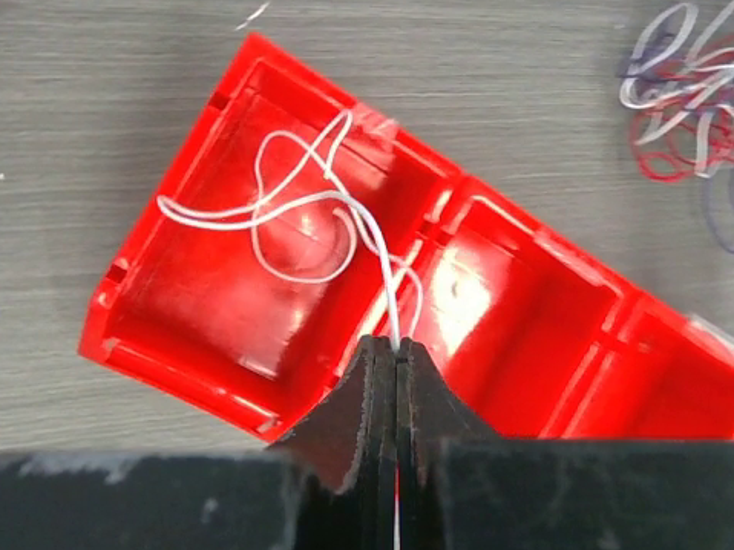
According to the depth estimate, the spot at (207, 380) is 32.0 centimeters from the camera.
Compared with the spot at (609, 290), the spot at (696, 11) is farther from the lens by 7.7 centimeters.
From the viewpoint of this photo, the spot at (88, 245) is 34.0 centimeters away.
